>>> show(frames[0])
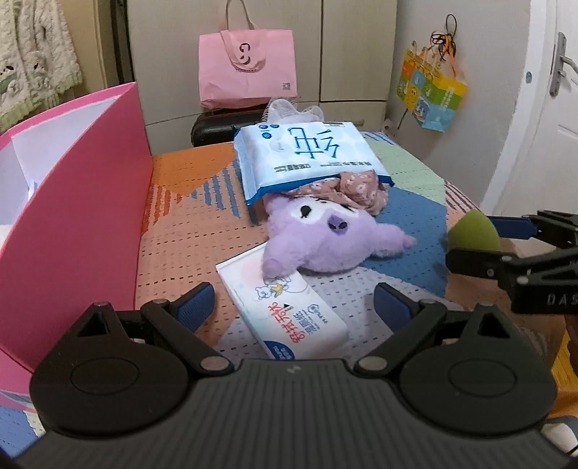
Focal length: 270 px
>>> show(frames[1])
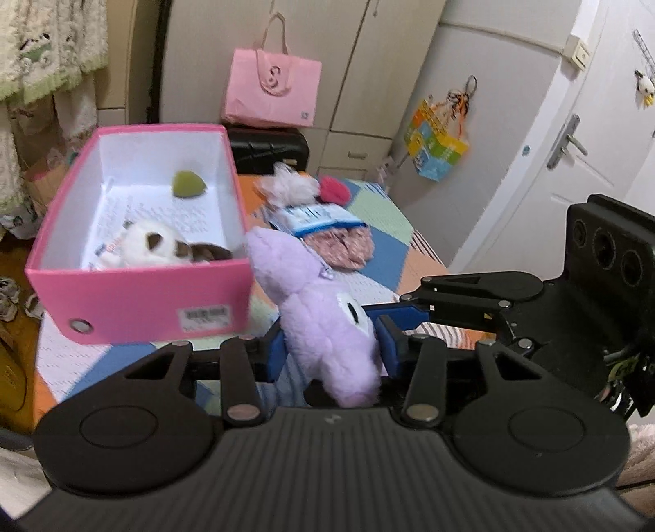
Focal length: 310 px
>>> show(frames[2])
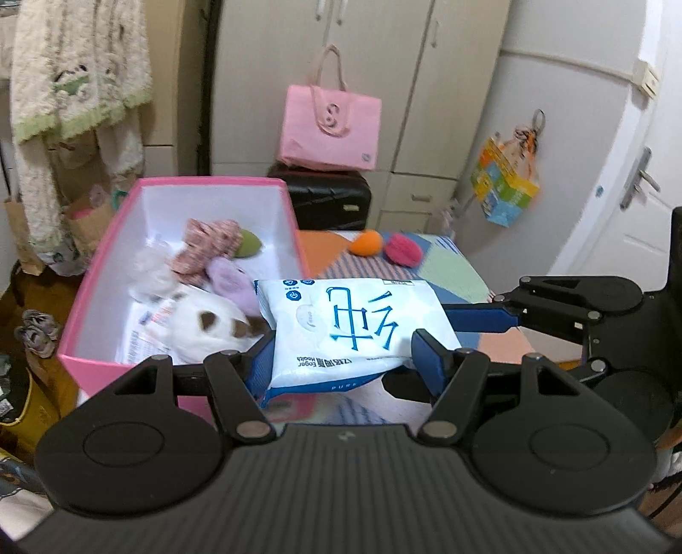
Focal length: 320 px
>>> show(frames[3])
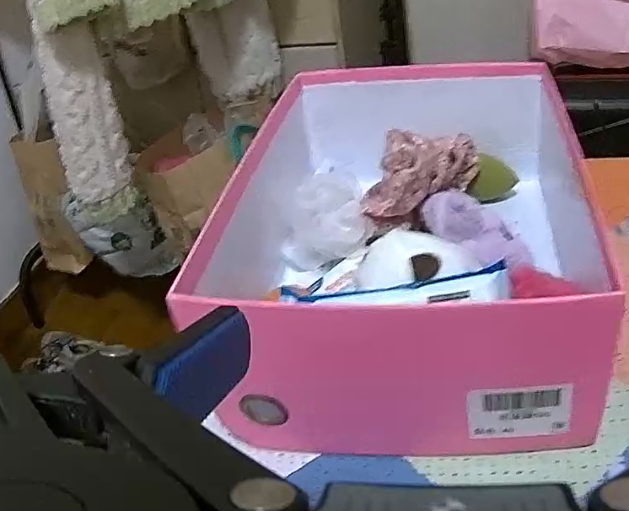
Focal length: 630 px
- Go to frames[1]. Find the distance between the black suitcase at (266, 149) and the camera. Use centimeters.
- 96.3 cm
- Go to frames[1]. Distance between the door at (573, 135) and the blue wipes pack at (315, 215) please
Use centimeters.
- 94.8 cm
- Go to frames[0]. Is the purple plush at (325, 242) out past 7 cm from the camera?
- Yep
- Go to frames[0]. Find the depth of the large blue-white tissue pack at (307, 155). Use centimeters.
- 20.5 cm
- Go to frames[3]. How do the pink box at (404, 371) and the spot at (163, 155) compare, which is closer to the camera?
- The pink box at (404, 371)
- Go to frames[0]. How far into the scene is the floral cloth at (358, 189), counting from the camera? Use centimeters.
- 18.9 cm
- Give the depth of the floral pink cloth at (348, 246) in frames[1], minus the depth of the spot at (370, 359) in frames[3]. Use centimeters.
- 12.6 cm
